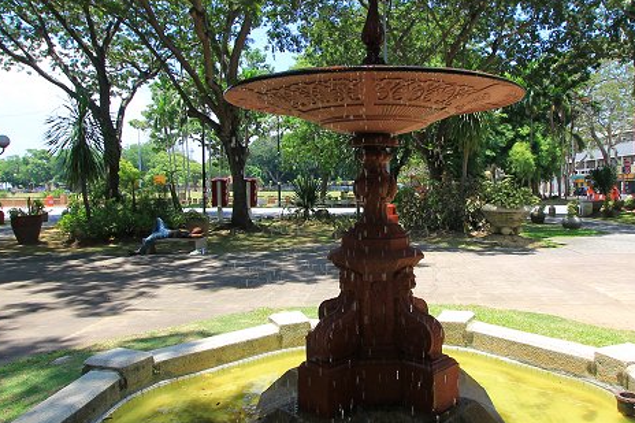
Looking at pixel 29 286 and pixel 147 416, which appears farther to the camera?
pixel 29 286

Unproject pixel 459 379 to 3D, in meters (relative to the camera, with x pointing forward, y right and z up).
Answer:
(3.45, 0.95, -1.12)

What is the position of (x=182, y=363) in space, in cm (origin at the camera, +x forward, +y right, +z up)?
(471, -113, -130)

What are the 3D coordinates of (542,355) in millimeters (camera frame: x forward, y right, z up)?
(4464, 1988, -1265)

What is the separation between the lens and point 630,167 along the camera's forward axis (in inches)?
2619

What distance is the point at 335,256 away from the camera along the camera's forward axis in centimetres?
356

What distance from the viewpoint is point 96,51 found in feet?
66.2

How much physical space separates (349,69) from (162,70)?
70.5ft

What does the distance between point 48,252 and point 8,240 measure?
196 inches

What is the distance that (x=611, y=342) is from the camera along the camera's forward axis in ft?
16.3

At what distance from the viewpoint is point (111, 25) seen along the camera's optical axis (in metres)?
20.4

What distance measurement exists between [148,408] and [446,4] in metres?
18.2

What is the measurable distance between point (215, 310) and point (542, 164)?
39.1 metres

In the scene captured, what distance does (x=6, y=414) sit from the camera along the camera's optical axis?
3947mm

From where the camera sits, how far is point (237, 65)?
17.5 meters

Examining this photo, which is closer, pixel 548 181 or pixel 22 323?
pixel 22 323

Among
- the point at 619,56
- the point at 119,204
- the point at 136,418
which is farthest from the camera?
the point at 619,56

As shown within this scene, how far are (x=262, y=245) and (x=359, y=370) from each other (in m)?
12.9

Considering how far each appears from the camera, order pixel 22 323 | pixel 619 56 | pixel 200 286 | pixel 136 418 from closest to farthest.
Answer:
pixel 136 418 → pixel 22 323 → pixel 200 286 → pixel 619 56

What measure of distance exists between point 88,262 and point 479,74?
1233 centimetres

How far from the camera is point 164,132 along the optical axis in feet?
157

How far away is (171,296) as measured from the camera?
860cm

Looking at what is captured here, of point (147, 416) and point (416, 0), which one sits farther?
point (416, 0)
